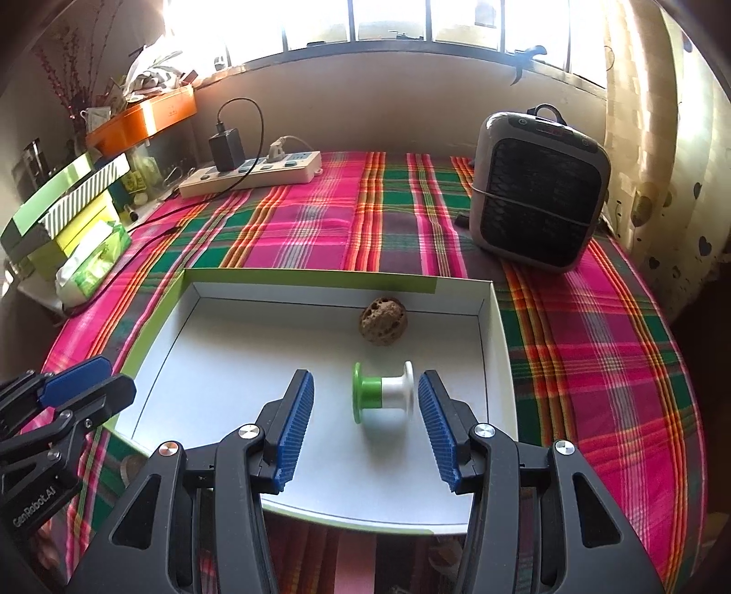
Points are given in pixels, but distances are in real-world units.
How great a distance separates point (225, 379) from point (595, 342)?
28.3cm

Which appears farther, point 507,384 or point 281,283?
point 281,283

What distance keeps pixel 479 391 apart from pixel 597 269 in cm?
21.8

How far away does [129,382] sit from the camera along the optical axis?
0.345ft

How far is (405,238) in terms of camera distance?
0.859 ft

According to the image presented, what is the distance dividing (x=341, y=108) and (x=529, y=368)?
524mm

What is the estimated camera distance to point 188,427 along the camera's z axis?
0.145m

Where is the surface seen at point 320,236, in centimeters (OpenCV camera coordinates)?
(-4.2, -6.9, 26.9)

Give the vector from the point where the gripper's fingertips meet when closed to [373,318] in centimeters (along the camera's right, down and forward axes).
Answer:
(0.5, -2.9, 3.6)

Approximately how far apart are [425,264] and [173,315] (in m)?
0.215

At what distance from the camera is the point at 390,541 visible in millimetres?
106

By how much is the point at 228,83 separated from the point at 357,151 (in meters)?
0.334

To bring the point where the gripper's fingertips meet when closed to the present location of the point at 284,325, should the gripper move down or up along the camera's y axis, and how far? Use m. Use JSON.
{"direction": "up", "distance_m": 0.023}

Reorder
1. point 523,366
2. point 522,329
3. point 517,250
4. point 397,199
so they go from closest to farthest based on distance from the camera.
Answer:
point 523,366 → point 522,329 → point 517,250 → point 397,199

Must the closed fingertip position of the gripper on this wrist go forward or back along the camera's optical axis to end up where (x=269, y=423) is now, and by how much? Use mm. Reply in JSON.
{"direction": "back", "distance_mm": 48}

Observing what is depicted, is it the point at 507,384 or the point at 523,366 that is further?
the point at 523,366

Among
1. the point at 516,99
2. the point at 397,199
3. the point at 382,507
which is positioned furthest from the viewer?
the point at 516,99

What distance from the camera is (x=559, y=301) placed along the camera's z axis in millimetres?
199

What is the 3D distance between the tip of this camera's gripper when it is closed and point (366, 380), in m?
0.012

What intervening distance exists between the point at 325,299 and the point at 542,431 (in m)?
0.171

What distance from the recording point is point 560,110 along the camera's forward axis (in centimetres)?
33.3

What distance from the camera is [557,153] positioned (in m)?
0.145

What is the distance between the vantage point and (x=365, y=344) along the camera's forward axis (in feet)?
0.601

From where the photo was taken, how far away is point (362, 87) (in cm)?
40.4

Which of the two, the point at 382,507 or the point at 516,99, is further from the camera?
the point at 516,99

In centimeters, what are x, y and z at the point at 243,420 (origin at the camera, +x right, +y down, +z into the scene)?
(-7.3, 7.0, 15.1)

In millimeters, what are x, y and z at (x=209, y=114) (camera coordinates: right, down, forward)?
(-342, -427, 446)
